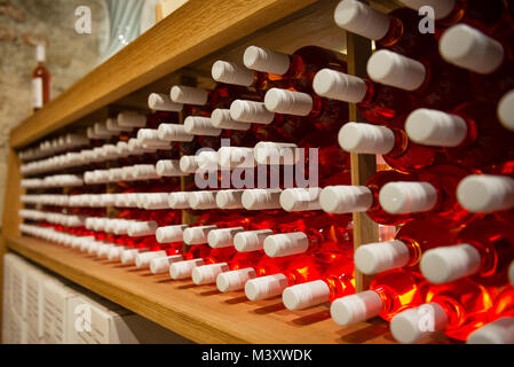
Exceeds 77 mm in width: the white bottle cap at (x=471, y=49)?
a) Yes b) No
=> b
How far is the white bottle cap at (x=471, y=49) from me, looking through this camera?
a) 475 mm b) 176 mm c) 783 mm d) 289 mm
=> a
